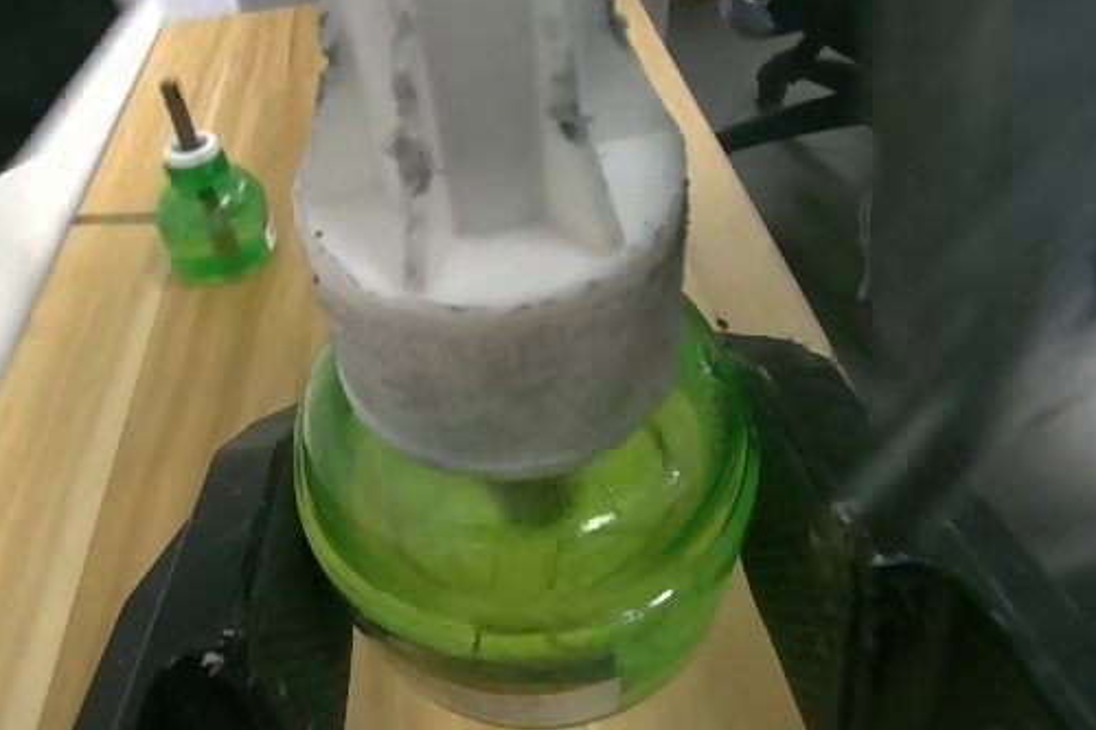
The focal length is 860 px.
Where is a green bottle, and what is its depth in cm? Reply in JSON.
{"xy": [562, 612], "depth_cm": 6.7}
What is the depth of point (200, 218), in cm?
33.7
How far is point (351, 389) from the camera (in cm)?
6.4
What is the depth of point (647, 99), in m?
0.061
